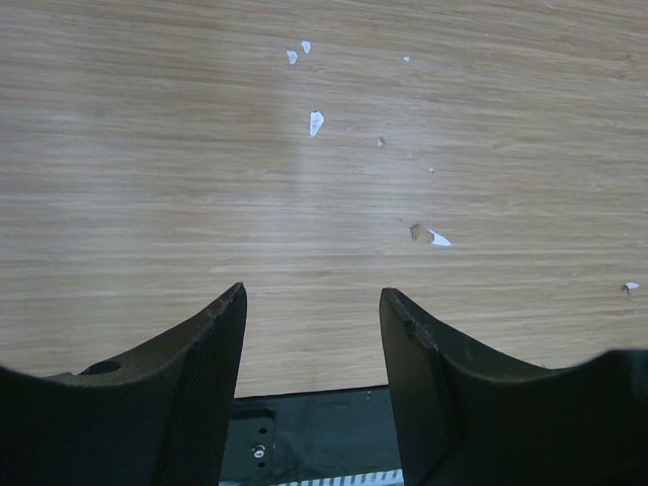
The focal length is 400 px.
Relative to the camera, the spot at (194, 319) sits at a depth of 10.9 cm.
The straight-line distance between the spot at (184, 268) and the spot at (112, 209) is 6.0 cm.
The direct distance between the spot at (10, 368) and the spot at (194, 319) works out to 25.9 cm.
